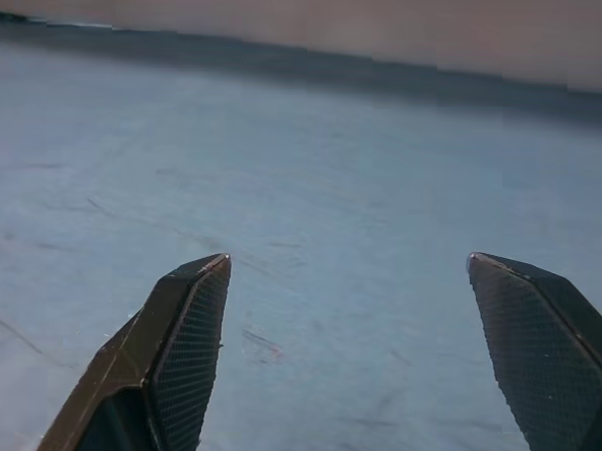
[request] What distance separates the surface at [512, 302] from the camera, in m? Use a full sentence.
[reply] In camera coordinates, the surface at [512, 302] has a depth of 0.084 meters.
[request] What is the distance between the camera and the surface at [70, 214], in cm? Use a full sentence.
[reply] Along the camera's viewing axis, the surface at [70, 214] is 28.5 centimeters out.
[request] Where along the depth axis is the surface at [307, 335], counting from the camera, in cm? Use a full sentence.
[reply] Looking through the camera, the surface at [307, 335] is about 20.7 centimeters away.
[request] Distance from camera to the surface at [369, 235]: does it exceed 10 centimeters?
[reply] Yes
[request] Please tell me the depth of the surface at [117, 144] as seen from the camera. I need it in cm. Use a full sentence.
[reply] The surface at [117, 144] sits 36.3 centimeters from the camera.
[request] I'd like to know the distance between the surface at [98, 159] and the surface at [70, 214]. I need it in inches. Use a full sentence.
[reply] The Euclidean distance from the surface at [98, 159] to the surface at [70, 214] measures 3.0 inches.
